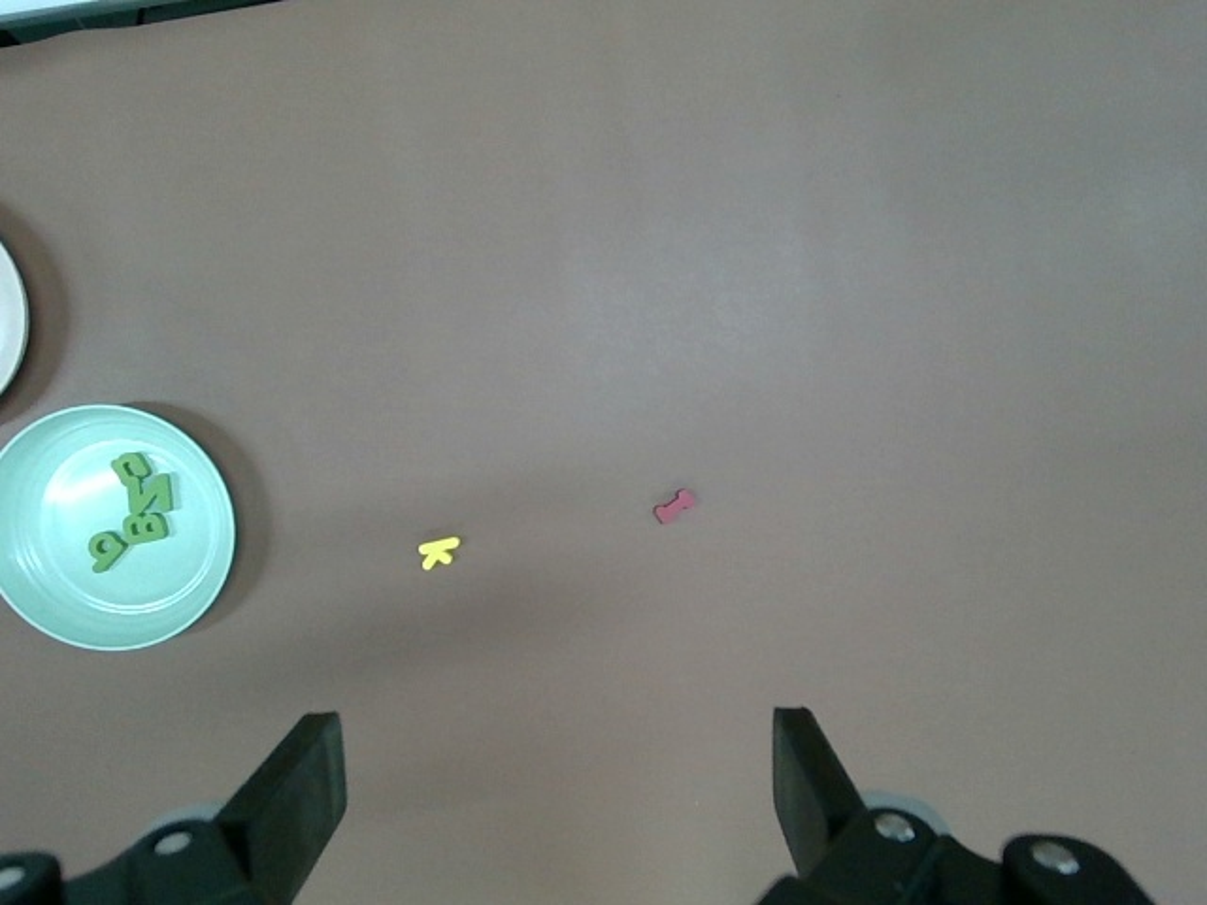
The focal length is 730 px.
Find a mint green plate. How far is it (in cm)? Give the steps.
Pixel: (65, 494)
Opposite edges: (117, 406), (117, 649)
Span in pixels = 649 − 406 = 243 px
Physical span ≈ 19.7 cm
Depth = focal length × physical span / span in pixels = 730 × 19.7 / 243 = 59.2 cm
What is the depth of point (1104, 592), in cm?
63.8
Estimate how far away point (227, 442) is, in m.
0.595
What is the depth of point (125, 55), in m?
0.564
